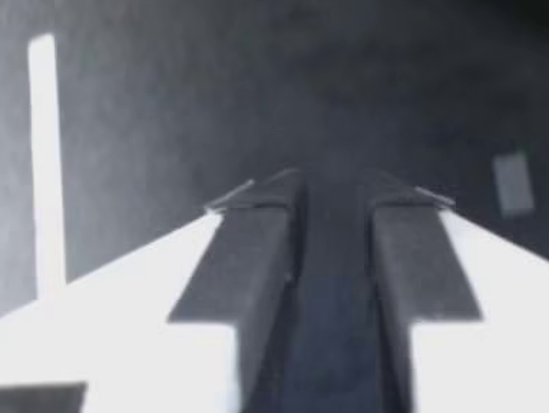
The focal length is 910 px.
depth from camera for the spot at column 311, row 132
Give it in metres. 0.302 m
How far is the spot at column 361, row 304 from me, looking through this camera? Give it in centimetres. 28.7 cm
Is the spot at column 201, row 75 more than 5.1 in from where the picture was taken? yes
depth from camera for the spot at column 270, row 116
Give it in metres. 0.306 m
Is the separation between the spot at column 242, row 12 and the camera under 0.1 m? no
